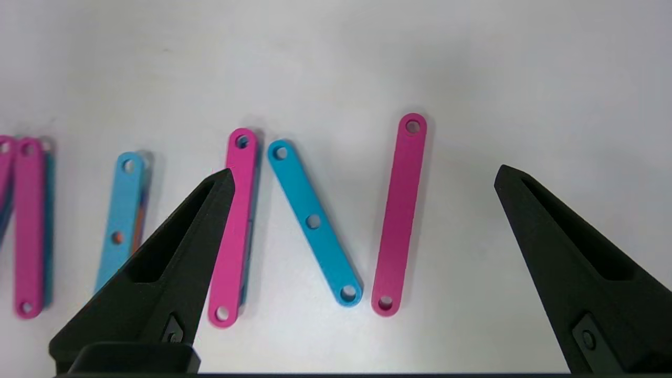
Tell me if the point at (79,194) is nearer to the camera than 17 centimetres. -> No.
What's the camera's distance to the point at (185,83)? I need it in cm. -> 24.4 centimetres.
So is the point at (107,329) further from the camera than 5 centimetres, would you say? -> Yes.
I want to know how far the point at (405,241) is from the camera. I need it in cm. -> 21.1 centimetres.
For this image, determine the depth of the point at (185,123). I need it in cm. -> 24.2 centimetres.
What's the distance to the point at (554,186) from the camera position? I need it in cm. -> 20.7 centimetres.
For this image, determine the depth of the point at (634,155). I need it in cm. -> 20.2 centimetres.
